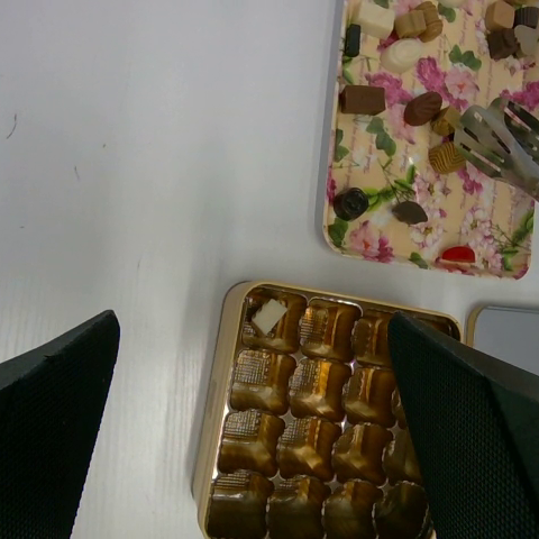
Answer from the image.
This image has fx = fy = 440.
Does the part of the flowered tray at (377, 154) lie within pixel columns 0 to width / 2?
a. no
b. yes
a
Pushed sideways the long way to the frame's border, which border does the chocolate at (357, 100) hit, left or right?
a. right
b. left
b
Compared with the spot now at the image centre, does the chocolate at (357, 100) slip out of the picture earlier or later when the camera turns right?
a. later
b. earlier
a
